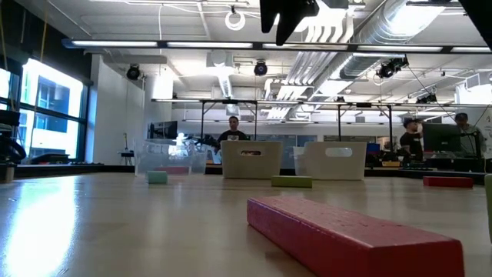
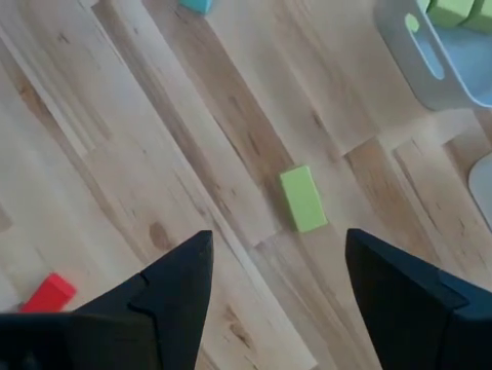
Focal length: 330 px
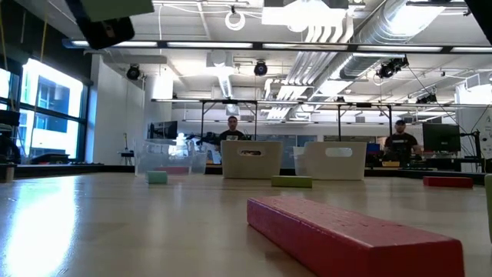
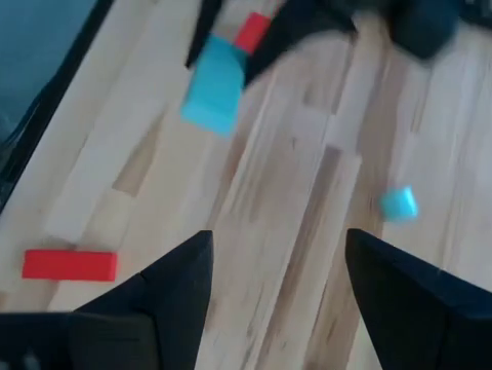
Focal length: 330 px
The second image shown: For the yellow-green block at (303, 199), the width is 31 millimetres.
